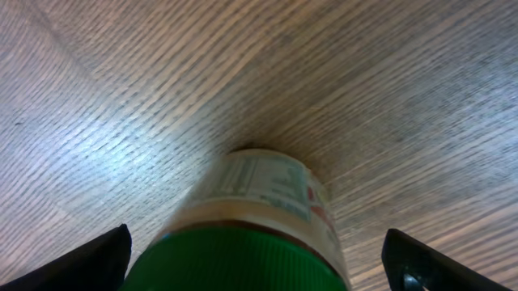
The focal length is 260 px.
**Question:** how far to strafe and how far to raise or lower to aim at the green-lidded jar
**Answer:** Roughly 0.002 m left and 0.020 m up.

